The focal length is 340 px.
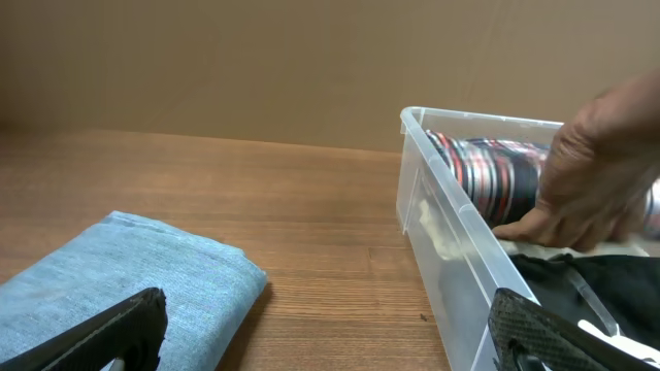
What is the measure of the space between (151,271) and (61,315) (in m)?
0.06

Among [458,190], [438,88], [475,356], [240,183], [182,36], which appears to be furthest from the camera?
[438,88]

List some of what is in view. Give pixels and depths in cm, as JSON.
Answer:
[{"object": "container wall", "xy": [453, 262], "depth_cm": 25.7}]

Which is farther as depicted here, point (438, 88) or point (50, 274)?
point (438, 88)

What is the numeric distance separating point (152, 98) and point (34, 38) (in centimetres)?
18.6

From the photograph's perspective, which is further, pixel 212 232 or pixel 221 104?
pixel 221 104

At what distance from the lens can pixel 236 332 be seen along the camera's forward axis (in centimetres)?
27.7

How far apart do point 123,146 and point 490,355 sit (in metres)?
0.59

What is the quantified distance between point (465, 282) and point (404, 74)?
1.372 feet

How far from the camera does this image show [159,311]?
0.303ft

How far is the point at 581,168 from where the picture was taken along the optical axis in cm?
23.7

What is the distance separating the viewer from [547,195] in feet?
0.87

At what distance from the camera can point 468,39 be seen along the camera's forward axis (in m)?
0.54

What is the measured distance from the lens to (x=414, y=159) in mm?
356

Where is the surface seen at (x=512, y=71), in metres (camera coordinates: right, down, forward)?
(0.307, -0.195, 0.563)

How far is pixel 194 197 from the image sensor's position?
17.44 inches

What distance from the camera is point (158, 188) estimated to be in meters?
0.45

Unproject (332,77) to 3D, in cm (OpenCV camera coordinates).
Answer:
(0.3, -18.3, 56.5)
